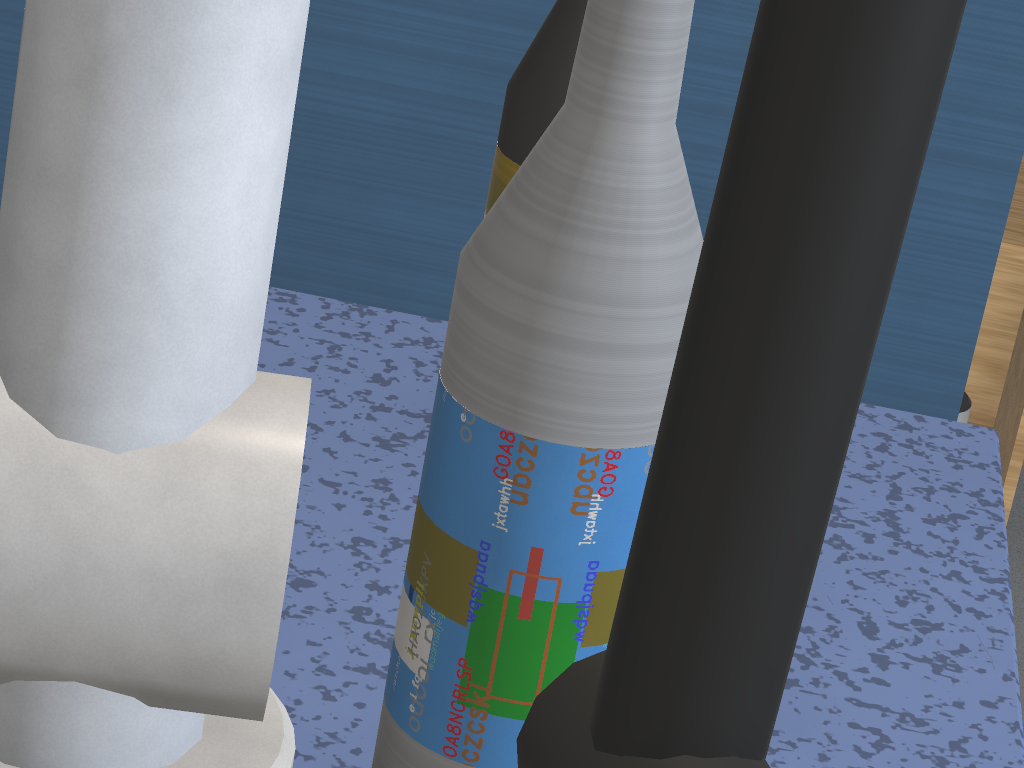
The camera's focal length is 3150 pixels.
**Question:** Depth check: is the point at (178,487) in front of the point at (828,536) from the camera's point of view?
**Answer:** yes

**Question:** i need the depth for the point at (626,53)
Measure in mm.
**Answer:** 870 mm

**Question:** Estimate depth: the point at (83,750). Measure in mm.
**Answer:** 904 mm

**Question:** i need the depth for the point at (184,9)
Measure in mm.
**Answer:** 840 mm

**Question:** What's the range from the camera to the point at (471,206) in mm?
**Answer:** 1571 mm

**Question:** distance camera the point at (562,71)
Measure in mm.
**Answer:** 1178 mm

**Question:** Please estimate how far the point at (83,750) lies from the point at (471,206). Measure in mm.
**Answer:** 702 mm

